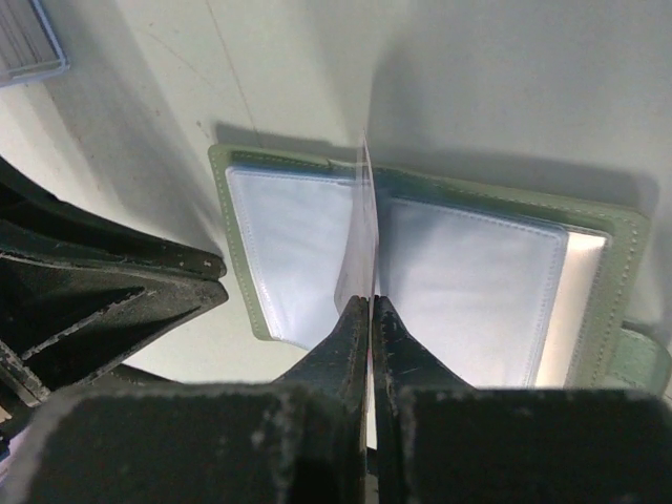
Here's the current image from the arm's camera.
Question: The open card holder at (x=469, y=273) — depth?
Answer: 0.145 m

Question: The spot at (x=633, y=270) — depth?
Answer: 0.121 m

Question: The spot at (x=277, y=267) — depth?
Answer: 0.200 m

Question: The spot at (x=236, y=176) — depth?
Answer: 0.187 m

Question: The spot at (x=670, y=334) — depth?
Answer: 0.125 m

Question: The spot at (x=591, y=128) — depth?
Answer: 0.111 m

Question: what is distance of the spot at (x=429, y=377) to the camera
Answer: 0.082 m

